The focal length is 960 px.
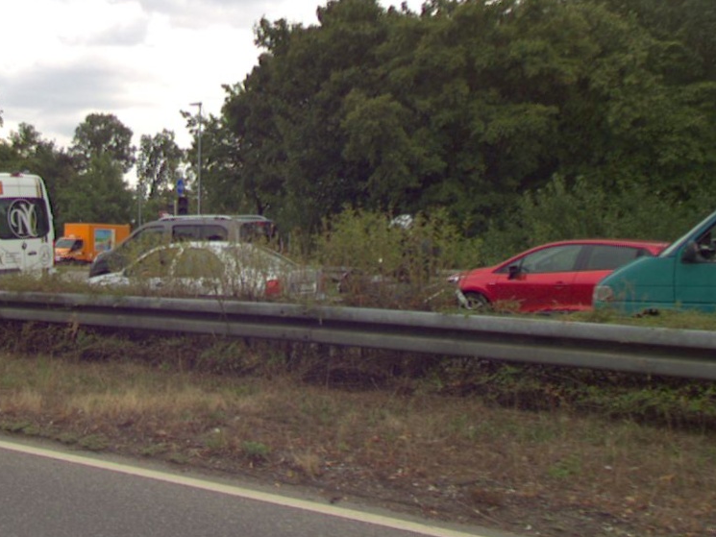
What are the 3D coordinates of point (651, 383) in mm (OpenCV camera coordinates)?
(1863, 726, 6911)

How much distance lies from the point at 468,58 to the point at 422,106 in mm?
2390

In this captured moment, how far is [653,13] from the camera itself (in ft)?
125

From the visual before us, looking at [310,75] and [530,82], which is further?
[310,75]

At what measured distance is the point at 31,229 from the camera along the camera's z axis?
57.0 feet

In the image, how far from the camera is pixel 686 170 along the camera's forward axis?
35534mm

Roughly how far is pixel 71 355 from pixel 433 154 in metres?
24.8

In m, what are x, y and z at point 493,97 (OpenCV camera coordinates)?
(4.69, -6.02, 36.16)

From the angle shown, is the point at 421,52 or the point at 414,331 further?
the point at 421,52

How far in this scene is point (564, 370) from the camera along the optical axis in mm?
6945

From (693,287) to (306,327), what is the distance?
469cm

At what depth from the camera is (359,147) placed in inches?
1303

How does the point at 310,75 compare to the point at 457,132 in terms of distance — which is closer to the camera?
the point at 457,132

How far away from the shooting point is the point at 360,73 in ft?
121

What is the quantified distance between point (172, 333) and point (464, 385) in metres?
2.69

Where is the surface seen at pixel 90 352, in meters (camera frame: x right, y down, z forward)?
(-2.61, 0.81, 9.19)

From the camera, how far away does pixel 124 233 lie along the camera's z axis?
9.07 m

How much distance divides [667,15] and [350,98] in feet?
40.2

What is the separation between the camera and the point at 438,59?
107ft

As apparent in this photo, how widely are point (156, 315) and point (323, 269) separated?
1606 millimetres

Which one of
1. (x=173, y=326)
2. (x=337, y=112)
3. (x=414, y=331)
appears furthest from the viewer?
(x=337, y=112)

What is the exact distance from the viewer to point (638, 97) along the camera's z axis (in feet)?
114

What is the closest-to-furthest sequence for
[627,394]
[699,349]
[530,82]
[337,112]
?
[699,349] < [627,394] < [530,82] < [337,112]
